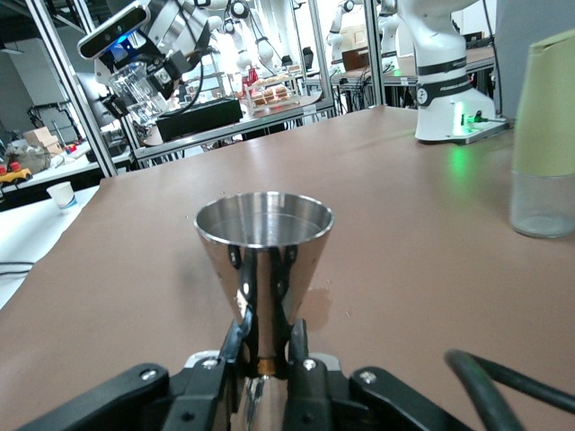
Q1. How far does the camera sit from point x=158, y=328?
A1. 449 millimetres, roughly.

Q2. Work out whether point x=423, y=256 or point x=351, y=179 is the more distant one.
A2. Point x=351, y=179 lies farther out.

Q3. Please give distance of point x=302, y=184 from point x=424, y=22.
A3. It's about 465 millimetres.

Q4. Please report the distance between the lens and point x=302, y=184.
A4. The camera is 828 millimetres from point x=302, y=184.

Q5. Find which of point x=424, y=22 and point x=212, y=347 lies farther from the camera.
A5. Point x=424, y=22 is farther.

